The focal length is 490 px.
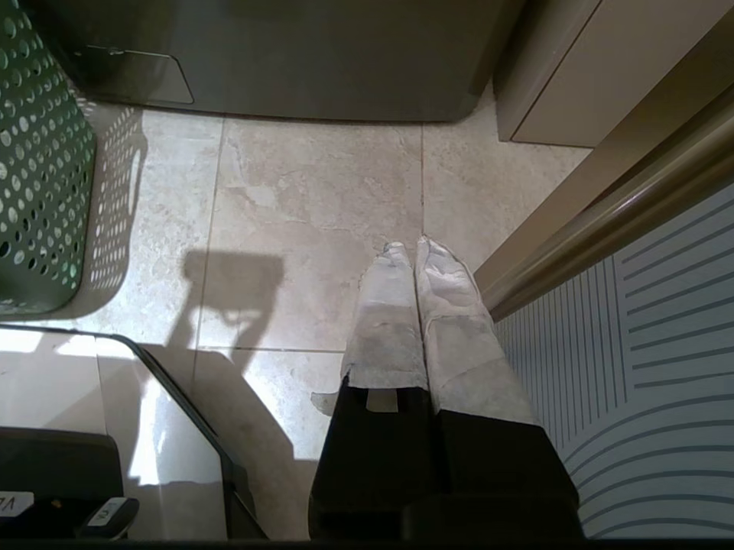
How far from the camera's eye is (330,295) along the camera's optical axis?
76.5 cm

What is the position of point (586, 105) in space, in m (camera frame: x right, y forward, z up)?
(0.335, 0.739, 0.260)

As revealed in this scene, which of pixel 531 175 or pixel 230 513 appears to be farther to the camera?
pixel 531 175

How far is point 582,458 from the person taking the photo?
0.350 meters

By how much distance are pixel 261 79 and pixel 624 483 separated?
67.5cm

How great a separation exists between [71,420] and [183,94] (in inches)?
20.67

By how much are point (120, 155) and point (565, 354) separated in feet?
2.433

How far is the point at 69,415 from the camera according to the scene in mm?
457

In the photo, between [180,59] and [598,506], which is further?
[180,59]

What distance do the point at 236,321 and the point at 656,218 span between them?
64.6 cm

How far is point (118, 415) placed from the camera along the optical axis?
0.461m

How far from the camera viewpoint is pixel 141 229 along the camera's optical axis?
76.8 centimetres

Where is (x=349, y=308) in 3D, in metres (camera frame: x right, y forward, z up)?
(-0.027, 0.766, -0.051)

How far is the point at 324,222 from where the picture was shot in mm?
795

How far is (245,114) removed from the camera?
0.809 m

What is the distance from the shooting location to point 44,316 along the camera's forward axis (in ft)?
2.367

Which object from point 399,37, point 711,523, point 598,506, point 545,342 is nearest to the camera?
point 711,523

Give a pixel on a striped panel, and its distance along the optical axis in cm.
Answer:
[721, 344], 23.2 cm
